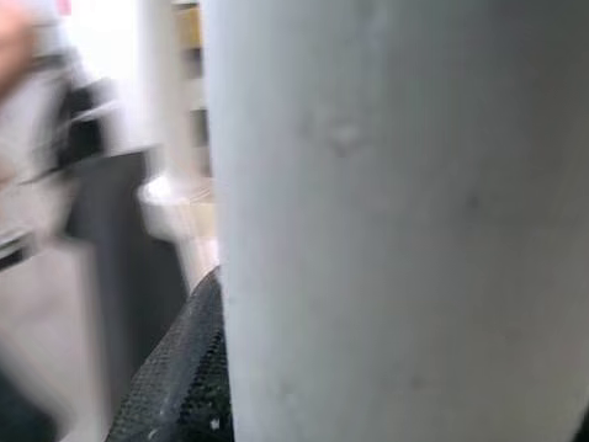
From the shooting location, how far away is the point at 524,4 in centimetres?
4.0

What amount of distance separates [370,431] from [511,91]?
4.1cm

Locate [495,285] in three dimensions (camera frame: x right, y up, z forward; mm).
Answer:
(20, -6, 50)

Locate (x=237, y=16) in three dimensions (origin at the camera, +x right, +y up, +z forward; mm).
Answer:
(-6, 20, 49)

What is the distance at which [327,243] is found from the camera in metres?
0.052

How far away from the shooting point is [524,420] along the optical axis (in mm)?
58

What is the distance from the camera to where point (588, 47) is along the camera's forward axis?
0.041m

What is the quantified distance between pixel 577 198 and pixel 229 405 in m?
0.046

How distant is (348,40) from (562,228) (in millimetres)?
27

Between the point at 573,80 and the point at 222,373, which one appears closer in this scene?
the point at 573,80

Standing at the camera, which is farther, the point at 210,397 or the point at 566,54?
the point at 210,397

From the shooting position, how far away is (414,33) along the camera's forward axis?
0.140 feet

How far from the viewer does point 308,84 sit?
4.8cm

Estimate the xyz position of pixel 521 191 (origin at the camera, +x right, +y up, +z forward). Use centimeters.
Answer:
(2.1, 0.3, 4.6)

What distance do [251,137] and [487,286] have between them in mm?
29

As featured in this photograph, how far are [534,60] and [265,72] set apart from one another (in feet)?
0.081

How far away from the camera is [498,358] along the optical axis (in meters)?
0.054

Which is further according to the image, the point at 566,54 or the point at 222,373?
the point at 222,373

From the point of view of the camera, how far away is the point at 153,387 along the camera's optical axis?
2.44 inches

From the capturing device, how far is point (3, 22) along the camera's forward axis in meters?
0.964

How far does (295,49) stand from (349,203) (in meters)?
0.016
